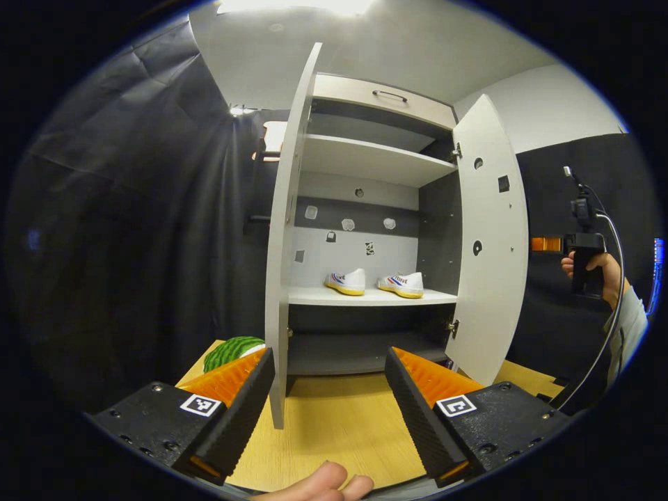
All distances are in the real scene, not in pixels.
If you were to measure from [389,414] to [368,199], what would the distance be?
0.773 meters

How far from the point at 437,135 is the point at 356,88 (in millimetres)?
328

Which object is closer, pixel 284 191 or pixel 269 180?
pixel 284 191

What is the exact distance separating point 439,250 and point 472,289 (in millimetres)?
213

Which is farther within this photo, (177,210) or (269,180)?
(269,180)

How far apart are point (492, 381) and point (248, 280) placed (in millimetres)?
1022

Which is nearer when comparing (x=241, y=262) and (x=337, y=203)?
(x=337, y=203)

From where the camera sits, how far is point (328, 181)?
2.489 feet

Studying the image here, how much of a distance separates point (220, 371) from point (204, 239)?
0.944 m

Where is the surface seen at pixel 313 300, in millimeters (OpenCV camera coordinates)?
(-44, 123, 462)

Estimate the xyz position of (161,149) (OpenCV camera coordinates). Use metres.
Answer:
(-0.534, -0.361, 0.460)

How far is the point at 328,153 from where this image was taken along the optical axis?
0.584 m

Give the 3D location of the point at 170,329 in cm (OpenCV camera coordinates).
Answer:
(-58.9, 32.1, 59.0)

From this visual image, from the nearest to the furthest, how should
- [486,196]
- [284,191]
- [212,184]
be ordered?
[284,191]
[486,196]
[212,184]

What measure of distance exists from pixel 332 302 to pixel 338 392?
308mm

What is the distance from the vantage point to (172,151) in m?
0.528

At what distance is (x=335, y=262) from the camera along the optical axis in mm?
773

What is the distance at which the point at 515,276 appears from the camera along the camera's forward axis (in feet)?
1.123

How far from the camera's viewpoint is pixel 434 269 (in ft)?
2.227

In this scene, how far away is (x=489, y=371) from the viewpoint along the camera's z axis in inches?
13.24

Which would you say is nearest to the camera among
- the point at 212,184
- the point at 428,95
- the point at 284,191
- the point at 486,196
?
the point at 284,191

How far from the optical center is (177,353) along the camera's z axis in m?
0.609

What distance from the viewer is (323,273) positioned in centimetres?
76.6
